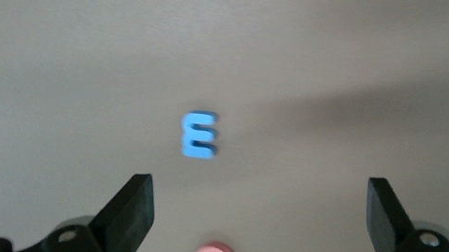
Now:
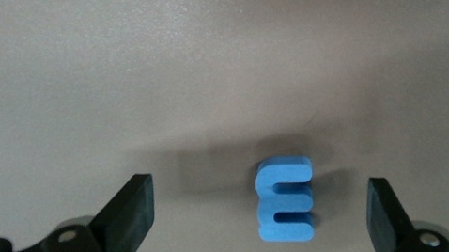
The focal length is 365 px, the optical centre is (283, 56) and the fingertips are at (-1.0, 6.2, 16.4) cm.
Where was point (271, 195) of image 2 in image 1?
[190, 130]
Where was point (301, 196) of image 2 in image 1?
[206, 132]
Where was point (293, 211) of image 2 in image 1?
[202, 140]
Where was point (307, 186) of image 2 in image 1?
[210, 128]
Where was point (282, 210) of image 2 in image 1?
[195, 139]
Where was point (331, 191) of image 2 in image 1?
[224, 133]
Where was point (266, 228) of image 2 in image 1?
[186, 148]
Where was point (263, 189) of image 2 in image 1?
[185, 126]
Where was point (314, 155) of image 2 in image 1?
[216, 111]
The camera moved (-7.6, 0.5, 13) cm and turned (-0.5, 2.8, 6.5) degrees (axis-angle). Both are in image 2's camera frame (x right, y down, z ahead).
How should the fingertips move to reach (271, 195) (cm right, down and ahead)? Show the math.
Match in image 1: (190, 130)
Lens distortion: small
Without the rotation = (190, 130) rotated by (0.5, -2.8, -6.5) degrees = (180, 139)
Parallax in x = 180 - 271 = -91 px
Pixels from centre = 180 - 283 = -103 px
Depth = (focal length * move right - pixels from centre * move ahead) / parallax = (365 * (-7.6) - (-103) * 13) / (-91) = (-2774 - (-1339)) / (-91) = -1435 / (-91) = 15.8 cm
Right of the camera = (x - centre x) * depth / focal length = (271 - 283) * 15.8 / 365 = -0.5 cm
Down from the camera = (y - centre y) * depth / focal length = (195 - 56) * 15.8 / 365 = 6.0 cm
Offset = (right, down, depth) - fingertips = (-0.5, 6.0, 15.8) - (-1.0, 6.2, 16.4) = (0.5, -0.2, -0.6) cm
Is that point where the fingertips would close? yes
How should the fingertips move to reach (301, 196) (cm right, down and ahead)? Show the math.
Match in image 1: (206, 132)
Lens distortion: small
Without the rotation = (206, 132) rotated by (0.5, -2.8, -6.5) degrees = (196, 139)
Parallax in x = 196 - 301 = -105 px
Pixels from centre = 196 - 283 = -87 px
Depth = (focal length * move right - pixels from centre * move ahead) / parallax = (365 * (-7.6) - (-87) * 13) / (-105) = (-2774 - (-1131)) / (-105) = -1643 / (-105) = 15.6 cm
Right of the camera = (x - centre x) * depth / focal length = (301 - 283) * 15.6 / 365 = 0.8 cm
Down from the camera = (y - centre y) * depth / focal length = (196 - 56) * 15.6 / 365 = 6.0 cm
Offset = (right, down, depth) - fingertips = (0.8, 6.0, 15.6) - (-1.0, 6.2, 16.4) = (1.8, -0.2, -0.8) cm
Is that point where the fingertips would close? yes
